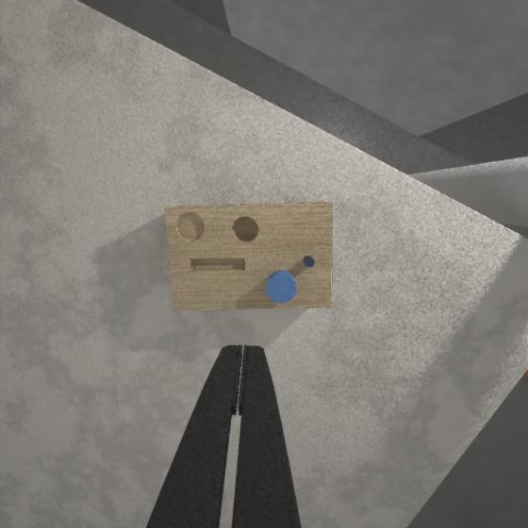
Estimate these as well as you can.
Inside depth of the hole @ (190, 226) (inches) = 0.2 in
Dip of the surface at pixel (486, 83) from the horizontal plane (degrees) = 90°
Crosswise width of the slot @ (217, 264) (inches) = 0.5 in
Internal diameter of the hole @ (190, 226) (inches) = 1.2 in
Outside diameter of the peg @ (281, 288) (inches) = 1.2 in
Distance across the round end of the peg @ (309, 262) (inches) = 0.4 in
